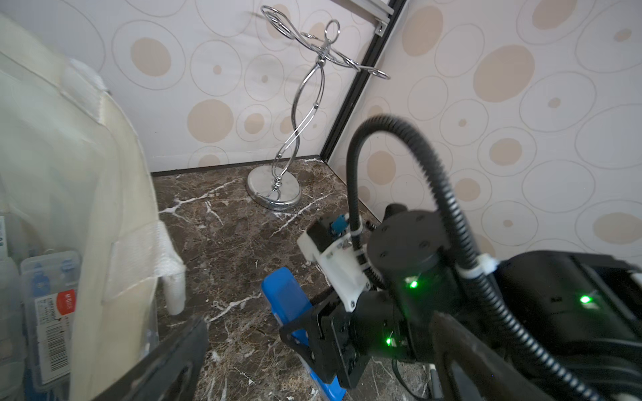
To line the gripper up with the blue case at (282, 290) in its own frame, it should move 1.9 in to the left and 5.6 in down.
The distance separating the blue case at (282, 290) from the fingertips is 8.4 in.
